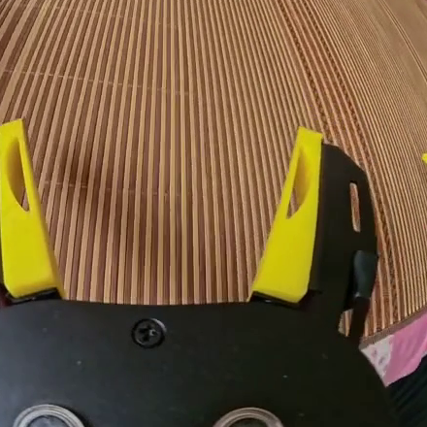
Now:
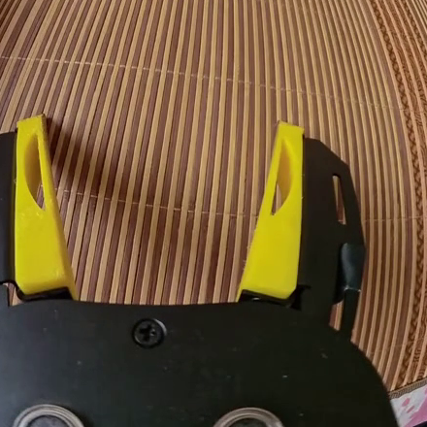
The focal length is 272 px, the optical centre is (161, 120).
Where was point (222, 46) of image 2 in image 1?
[179, 69]
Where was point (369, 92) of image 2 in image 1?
[293, 104]
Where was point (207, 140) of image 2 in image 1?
[172, 139]
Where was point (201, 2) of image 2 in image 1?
[160, 34]
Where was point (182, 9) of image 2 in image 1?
[146, 39]
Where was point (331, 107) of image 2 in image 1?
[264, 114]
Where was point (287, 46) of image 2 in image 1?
[228, 69]
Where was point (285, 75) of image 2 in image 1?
[228, 91]
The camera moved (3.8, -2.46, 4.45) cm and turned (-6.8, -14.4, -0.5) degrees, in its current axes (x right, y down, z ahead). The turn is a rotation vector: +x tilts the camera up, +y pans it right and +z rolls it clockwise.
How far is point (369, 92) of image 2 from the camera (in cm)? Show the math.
Same point in image 1: (293, 104)
Lens distortion: too large to triangulate
Depth: about 19.8 cm
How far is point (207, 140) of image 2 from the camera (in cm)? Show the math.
Same point in image 1: (172, 139)
Lens distortion: small
Corrected for the turn = (172, 139) rotated by (6.8, 14.4, 0.5) degrees = (243, 107)
Parallax in x = 243 - 207 = 36 px
Pixels from centre = 243 - 161 = 82 px
Depth = (focal length * move right - pixels from centre * move ahead) / parallax = (272 * 3.8 - 82 * 4.45) / 36 = (1033.6 - 364.9) / 36 = 668.7 / 36 = 18.6 cm
